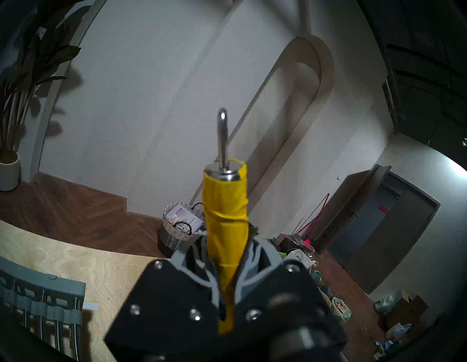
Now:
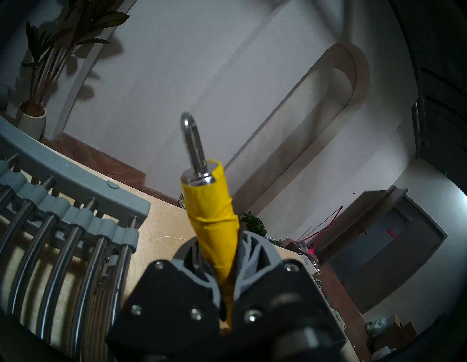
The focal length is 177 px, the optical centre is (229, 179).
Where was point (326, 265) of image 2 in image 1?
[324, 252]
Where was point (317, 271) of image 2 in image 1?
[314, 263]
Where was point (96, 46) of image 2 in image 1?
[55, 82]
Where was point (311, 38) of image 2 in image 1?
[268, 37]
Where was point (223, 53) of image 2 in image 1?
[182, 66]
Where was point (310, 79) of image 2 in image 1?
[274, 77]
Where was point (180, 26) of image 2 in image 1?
[135, 47]
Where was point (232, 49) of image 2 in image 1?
[191, 61]
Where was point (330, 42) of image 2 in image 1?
[289, 37]
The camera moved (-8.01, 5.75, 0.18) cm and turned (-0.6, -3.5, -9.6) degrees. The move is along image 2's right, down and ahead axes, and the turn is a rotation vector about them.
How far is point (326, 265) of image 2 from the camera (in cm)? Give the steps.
Same point in image 1: (324, 252)
Lens distortion: too large to triangulate
Depth by eye ≈ 347.8 cm
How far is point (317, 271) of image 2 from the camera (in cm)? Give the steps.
Same point in image 1: (314, 263)
Lens distortion: too large to triangulate
Depth by eye ≈ 177.0 cm
